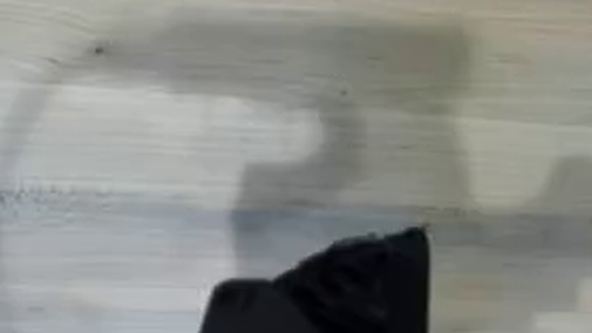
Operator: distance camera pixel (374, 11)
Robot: Approx. 36.9 centimeters.
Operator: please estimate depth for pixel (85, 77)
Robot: Approx. 37.0 centimeters.
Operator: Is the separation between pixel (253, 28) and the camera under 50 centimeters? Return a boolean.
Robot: True
